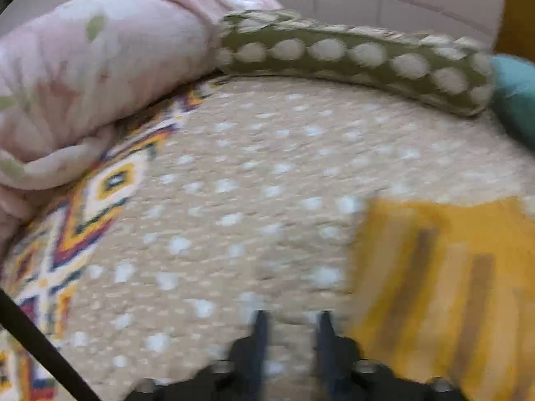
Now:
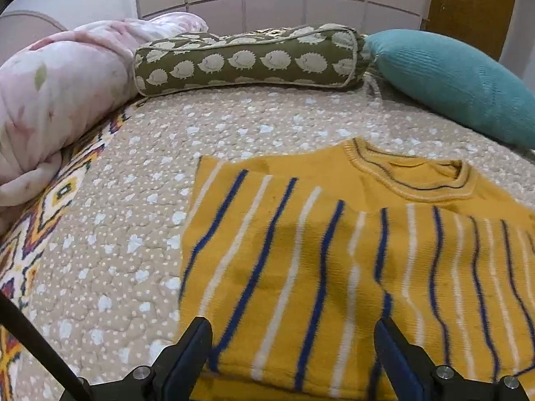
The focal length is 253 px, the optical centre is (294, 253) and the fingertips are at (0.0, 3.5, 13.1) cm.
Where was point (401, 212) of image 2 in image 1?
out of view
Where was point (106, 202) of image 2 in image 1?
[188, 219]
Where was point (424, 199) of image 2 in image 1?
out of view
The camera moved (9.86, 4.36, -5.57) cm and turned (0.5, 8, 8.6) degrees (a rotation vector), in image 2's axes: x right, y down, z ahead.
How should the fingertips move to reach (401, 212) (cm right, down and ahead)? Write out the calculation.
Match in image 1: out of view, so can't triangulate
Estimated depth ≈ 16.6 cm
Right of the camera ≈ 7.6 cm
Down from the camera ≈ -2.9 cm
From the fingertips = (right, down, depth) - fingertips = (7.6, -2.9, 16.6) - (0.0, 3.5, 13.1) = (7.6, -6.4, 3.5) cm
Between the fingers? no
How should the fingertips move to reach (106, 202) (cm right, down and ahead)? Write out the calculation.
Match in image 1: (188, 219)
Lens distortion: too large to triangulate
Estimated depth ≈ 20.9 cm
Right of the camera ≈ -19.8 cm
Down from the camera ≈ -5.4 cm
From the fingertips = (right, down, depth) - fingertips = (-19.8, -5.4, 20.9) - (0.0, 3.5, 13.1) = (-19.8, -8.9, 7.8) cm
Between the fingers? no
